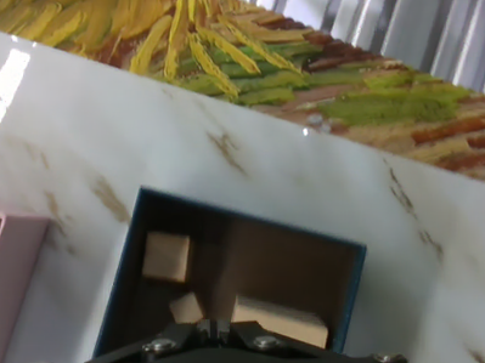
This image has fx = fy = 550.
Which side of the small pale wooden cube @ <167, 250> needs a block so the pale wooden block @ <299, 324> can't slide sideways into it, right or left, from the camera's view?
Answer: right
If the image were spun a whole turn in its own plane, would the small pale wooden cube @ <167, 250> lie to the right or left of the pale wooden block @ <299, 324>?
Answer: left
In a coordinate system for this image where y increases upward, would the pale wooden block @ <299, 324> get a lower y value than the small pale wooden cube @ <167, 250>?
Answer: yes
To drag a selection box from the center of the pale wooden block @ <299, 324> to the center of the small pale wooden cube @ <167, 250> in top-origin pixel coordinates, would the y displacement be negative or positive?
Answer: negative
